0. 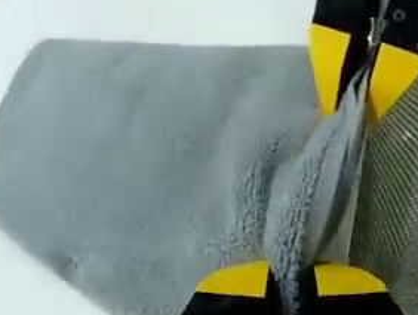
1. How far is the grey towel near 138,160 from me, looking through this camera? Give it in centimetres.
20.9 cm
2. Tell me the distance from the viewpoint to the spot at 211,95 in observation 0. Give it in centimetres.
21.1 cm
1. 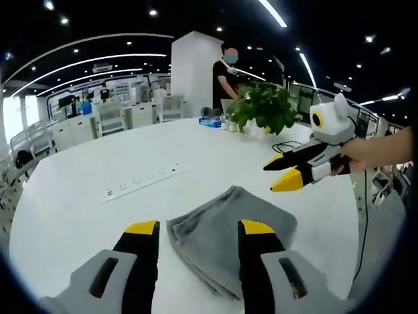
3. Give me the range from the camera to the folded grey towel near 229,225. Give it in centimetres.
22.0 cm
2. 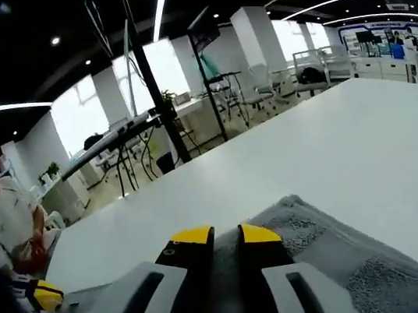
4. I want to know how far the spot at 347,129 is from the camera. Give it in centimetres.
20.1 cm
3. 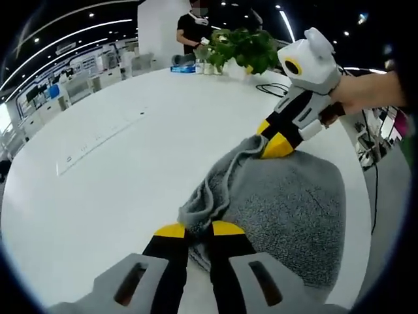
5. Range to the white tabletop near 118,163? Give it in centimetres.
18.5 cm
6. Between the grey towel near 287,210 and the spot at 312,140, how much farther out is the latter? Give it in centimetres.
15.3 cm
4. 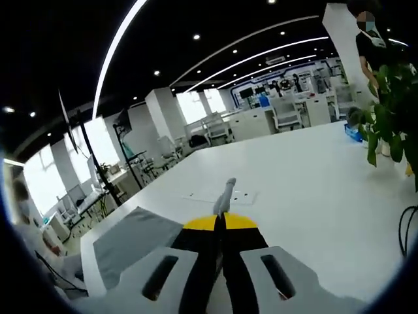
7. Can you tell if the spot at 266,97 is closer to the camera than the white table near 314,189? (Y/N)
N
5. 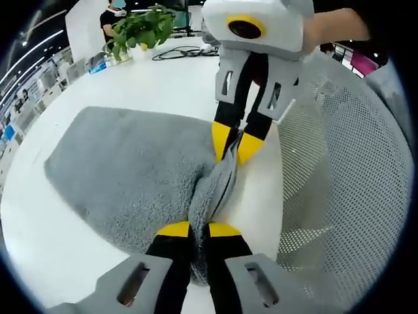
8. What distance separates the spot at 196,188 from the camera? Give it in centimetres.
13.0 cm
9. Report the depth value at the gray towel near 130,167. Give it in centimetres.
14.5 cm
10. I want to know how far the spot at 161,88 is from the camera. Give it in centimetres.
28.0 cm
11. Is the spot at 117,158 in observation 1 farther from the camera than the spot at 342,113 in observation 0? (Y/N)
Y
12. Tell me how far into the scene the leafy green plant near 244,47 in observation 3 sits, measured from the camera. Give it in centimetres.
43.0 cm
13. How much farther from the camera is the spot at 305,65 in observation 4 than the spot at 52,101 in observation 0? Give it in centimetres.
412.7 cm
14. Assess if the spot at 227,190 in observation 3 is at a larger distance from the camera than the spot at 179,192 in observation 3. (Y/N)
N
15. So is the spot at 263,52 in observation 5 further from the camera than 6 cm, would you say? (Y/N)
Y
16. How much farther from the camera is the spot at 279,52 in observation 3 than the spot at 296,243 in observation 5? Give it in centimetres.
2.2 cm
